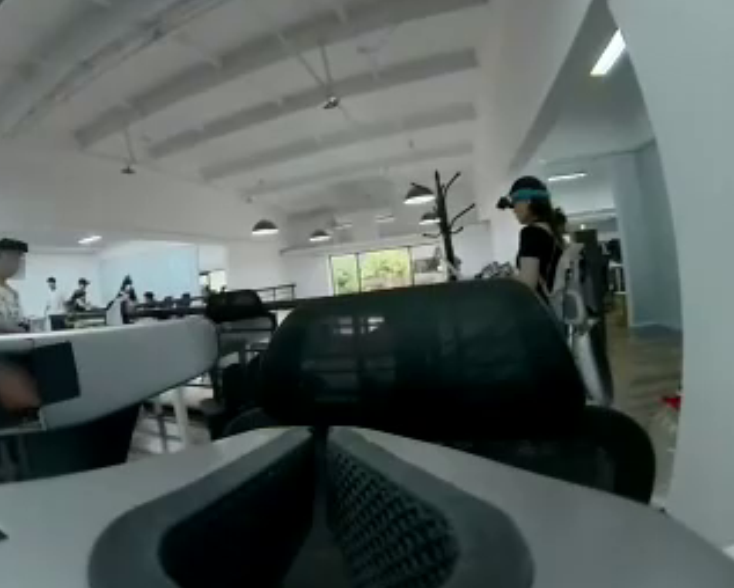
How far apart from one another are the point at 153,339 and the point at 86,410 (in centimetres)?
3.6

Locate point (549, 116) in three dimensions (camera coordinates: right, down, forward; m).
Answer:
(1.363, -1.246, 2.270)

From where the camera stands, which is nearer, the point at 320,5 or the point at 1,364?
the point at 1,364

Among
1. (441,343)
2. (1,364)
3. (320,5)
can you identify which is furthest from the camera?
(320,5)

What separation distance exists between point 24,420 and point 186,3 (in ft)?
10.067

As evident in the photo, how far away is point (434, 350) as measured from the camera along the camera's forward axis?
393 mm

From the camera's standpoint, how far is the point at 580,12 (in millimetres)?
1147

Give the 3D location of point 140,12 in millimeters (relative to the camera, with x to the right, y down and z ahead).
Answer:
(-1642, -2089, 1801)

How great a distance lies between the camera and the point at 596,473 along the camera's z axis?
1.114 feet

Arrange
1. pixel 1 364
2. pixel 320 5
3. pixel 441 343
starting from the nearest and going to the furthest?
pixel 1 364 → pixel 441 343 → pixel 320 5

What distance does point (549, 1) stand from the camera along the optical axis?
1393 mm

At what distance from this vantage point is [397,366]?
399mm

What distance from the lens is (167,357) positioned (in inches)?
4.92

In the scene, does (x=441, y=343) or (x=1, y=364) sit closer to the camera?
(x=1, y=364)

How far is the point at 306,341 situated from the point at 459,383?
182 mm

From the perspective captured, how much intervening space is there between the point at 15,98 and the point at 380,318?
474.1 cm

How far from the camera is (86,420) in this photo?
9.5 cm

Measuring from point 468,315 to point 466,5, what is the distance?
335.9 centimetres

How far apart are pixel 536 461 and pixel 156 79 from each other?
4530 mm

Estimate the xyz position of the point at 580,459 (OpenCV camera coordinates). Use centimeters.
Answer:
(23.3, 18.1, 34.8)

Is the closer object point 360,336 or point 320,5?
point 360,336

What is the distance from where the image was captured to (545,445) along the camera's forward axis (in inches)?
14.14

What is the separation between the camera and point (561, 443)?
14.10 inches
